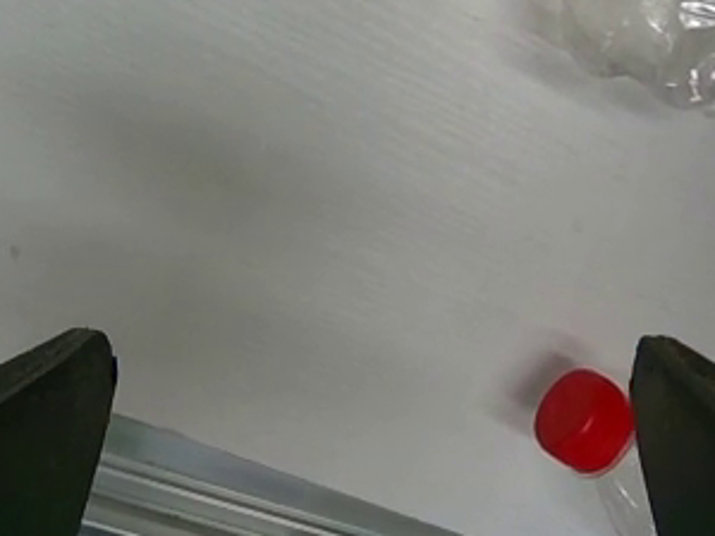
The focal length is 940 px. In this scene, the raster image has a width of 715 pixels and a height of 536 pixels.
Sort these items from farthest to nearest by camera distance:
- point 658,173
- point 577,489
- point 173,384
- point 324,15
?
point 577,489, point 173,384, point 658,173, point 324,15

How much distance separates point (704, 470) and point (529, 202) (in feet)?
0.67

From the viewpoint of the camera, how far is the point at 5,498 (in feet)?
0.38

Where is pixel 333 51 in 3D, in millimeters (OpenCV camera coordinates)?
(-7, -66, 286)

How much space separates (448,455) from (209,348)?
0.10m

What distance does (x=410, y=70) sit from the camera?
289mm

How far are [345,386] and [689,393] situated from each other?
8.91 inches

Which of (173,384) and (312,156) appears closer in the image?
(312,156)

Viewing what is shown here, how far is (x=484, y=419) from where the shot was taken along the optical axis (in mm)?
348

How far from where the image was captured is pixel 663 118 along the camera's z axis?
0.984 ft

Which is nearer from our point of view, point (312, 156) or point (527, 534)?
point (312, 156)

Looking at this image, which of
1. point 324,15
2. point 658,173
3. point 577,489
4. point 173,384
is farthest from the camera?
point 577,489

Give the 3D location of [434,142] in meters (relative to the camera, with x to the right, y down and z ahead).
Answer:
(0.025, -0.040, 0.300)

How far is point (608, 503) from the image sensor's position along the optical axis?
1.208ft

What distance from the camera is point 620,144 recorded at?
303mm

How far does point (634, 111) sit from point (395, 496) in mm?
169

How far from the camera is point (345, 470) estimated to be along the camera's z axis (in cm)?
35.5

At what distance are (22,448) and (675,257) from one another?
10.02 inches

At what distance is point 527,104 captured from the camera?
11.64 inches

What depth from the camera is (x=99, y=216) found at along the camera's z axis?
1.004ft

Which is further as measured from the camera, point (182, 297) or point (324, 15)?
point (182, 297)

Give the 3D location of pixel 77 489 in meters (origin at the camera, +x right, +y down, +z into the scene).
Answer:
(-0.041, 0.032, 0.140)

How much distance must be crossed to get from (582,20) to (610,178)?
0.242 feet
